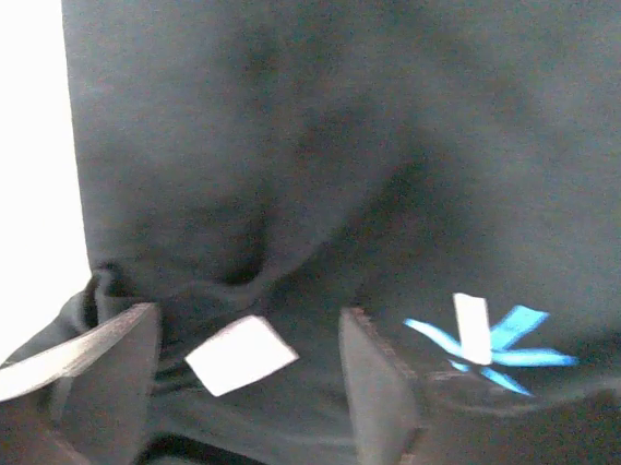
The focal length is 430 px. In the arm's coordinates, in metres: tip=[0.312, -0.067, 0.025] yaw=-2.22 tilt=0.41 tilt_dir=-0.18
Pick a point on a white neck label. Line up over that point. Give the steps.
White neck label: pixel (241, 354)
Going straight down, the gripper lands at: (256, 292)
Offset right in the picture ≈ -0.008 m
Offset up in the picture ≈ -0.034 m
Picture right, in the arm's axes = (cos(yaw), sin(yaw)) = (cos(-2.22), sin(-2.22)) = (-0.605, -0.797)
Picture up, in the arm's axes = (-sin(yaw), cos(yaw)) = (0.797, -0.605)
Move = offset right × picture right + offset up × picture up = -0.008 × (-0.605, -0.797) + (-0.034) × (0.797, -0.605) = (-0.022, 0.027) m
New position = tip + move = (0.312, -0.067) + (-0.022, 0.027) = (0.290, -0.040) m
Distance to move = √((-0.022)² + 0.027²) = 0.035 m
Lined up before the move (within 0.02 m)? 0.035 ≥ 0.02, so no
